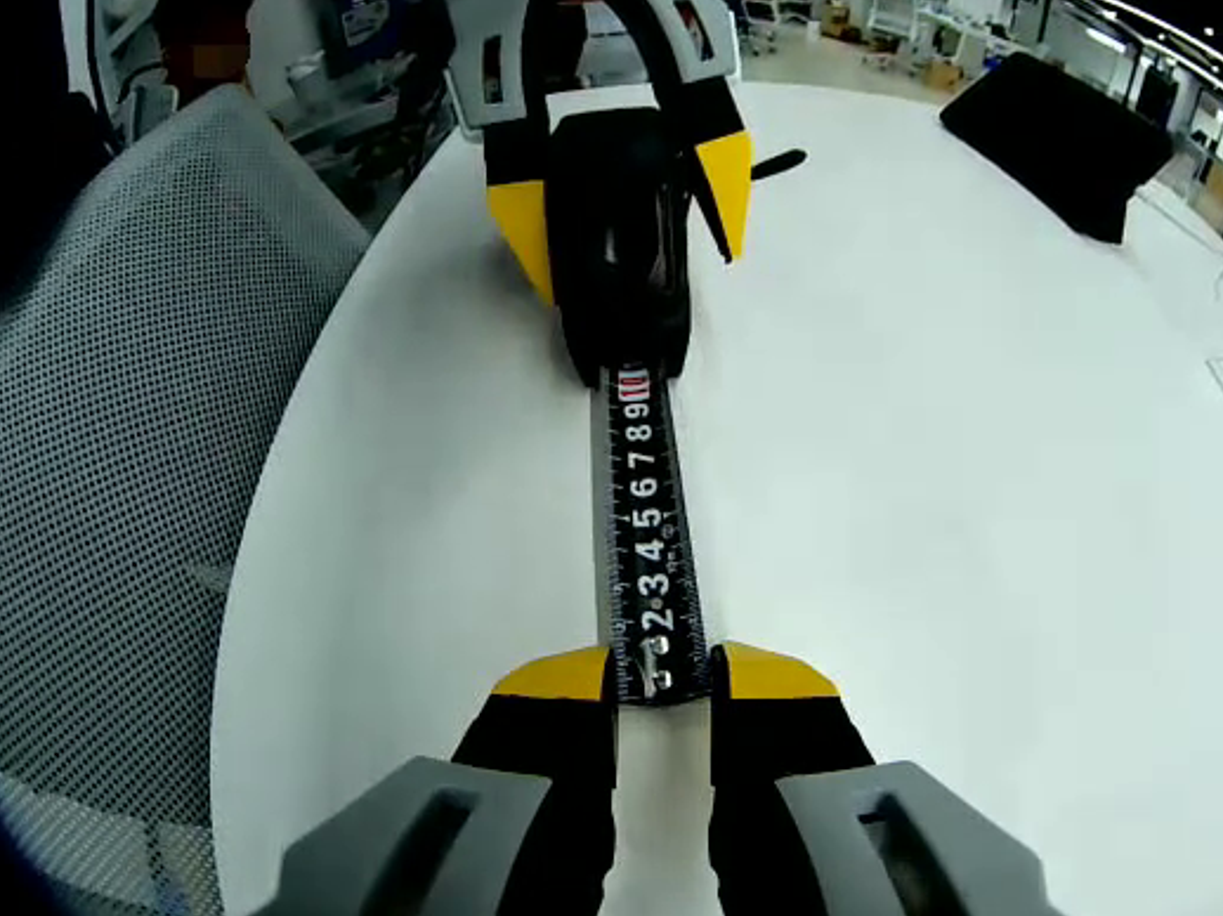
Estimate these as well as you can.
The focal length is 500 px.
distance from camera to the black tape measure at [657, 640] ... 4.5 in
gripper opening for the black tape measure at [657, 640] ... 0.9 in
